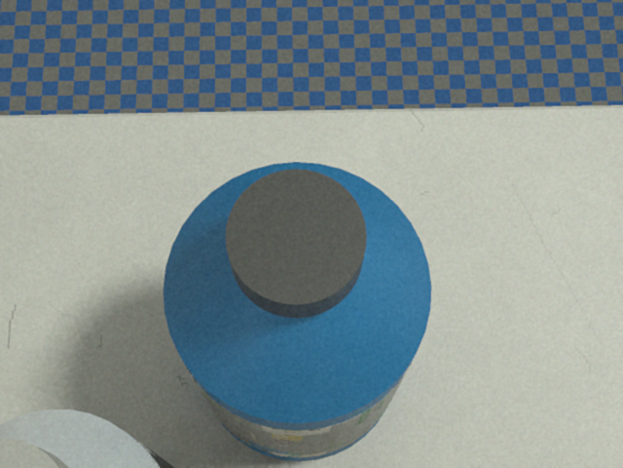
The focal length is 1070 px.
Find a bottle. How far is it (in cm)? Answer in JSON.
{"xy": [297, 306], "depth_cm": 22.5}
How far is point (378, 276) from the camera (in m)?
0.251
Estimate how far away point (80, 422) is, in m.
0.249
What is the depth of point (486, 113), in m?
0.398
